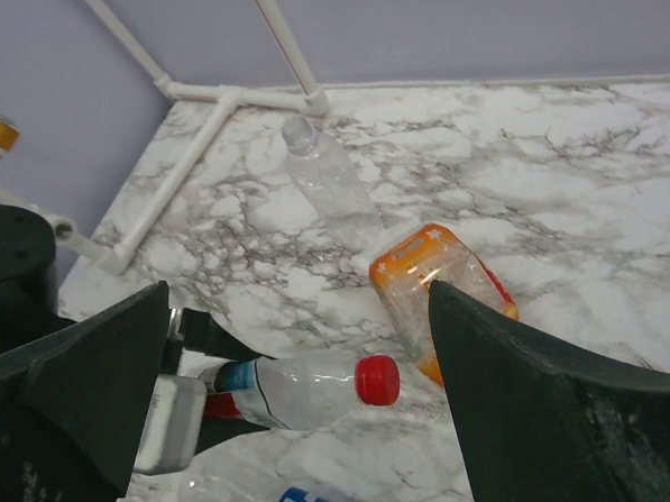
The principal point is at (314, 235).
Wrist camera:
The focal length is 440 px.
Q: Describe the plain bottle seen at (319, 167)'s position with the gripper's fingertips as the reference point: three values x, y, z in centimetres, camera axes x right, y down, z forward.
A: (1.1, -8.6, 28.3)
